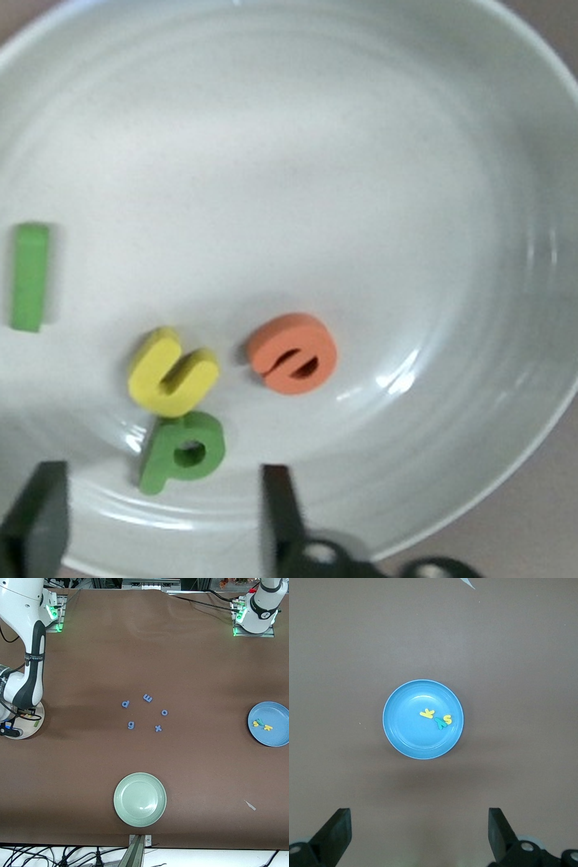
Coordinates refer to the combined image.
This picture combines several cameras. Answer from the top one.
- remaining stroke from the gripper tips to the beige plate near (x=503, y=117): 0.012 m.
- the beige plate near (x=503, y=117) lateral position vs fingertips: Right by 0.088 m.
- Own-frame vertical TCP shift toward the beige plate near (x=503, y=117): Up.
